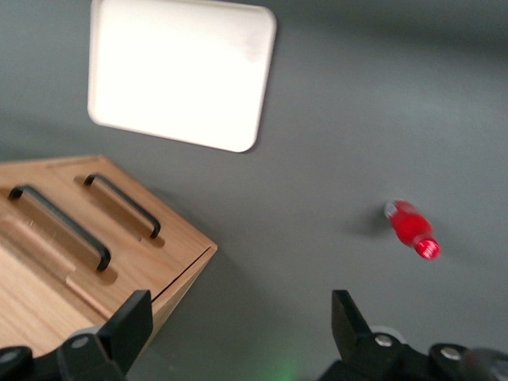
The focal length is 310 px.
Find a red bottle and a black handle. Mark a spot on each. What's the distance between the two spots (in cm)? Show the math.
Red bottle: at (413, 229), depth: about 44.9 cm
Black handle: at (17, 192), depth: about 42.2 cm
Gap across the image: about 56.9 cm
Depth gap = 44.9 - 42.2 = 2.7 cm
Straight-line distance = sqrt(gap across the image^2 + depth gap^2) = sqrt(56.9^2 + 2.7^2) = 57.0 cm
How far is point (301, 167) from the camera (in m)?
0.609
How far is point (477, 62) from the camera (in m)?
0.511
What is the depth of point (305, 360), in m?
0.700
